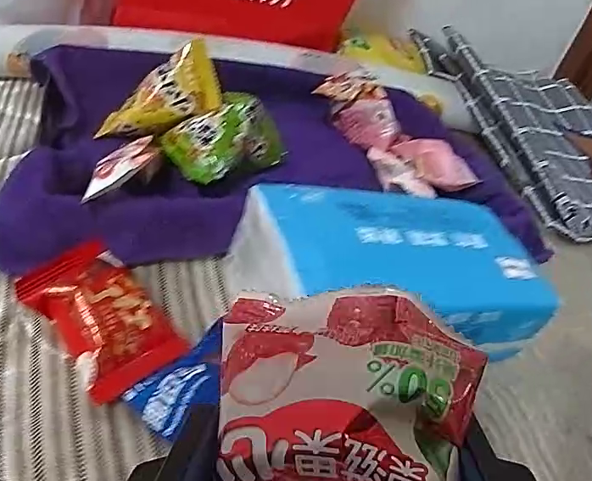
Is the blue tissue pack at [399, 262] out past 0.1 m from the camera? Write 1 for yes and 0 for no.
1
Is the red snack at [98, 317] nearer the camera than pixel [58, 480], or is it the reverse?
pixel [58, 480]
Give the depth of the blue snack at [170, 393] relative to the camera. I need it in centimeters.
around 19.4 cm
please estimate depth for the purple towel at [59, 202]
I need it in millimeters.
around 223 mm
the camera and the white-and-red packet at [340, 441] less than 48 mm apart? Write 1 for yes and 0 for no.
0
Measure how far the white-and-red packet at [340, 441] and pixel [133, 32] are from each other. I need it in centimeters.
around 40.0 cm
